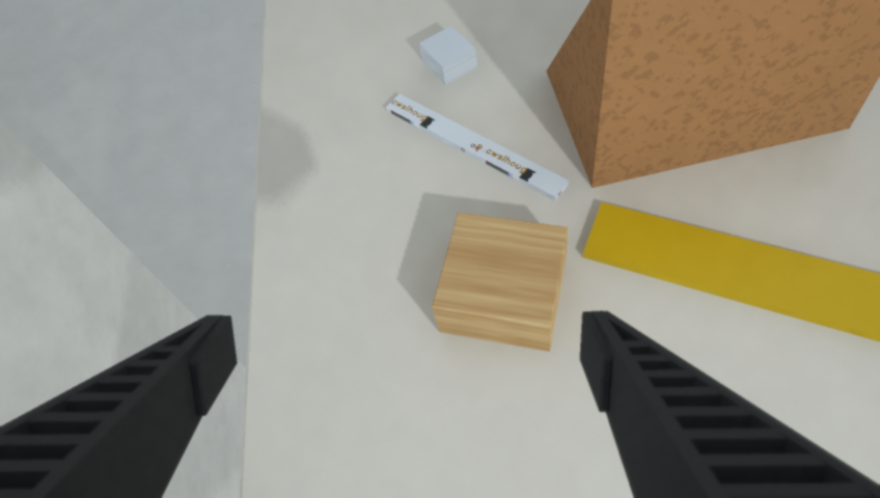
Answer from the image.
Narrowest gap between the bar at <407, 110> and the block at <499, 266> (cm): 3.1 centimetres
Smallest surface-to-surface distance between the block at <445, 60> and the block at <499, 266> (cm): 10.7 centimetres
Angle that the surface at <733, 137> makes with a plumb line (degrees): 0°
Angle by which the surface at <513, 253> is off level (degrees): 0°
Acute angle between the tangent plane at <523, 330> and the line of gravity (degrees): 0°
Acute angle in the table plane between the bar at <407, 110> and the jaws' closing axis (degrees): 38°
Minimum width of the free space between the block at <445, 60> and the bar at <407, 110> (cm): 2.2 centimetres
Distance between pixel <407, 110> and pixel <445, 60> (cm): 3.6 centimetres
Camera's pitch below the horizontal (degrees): 58°
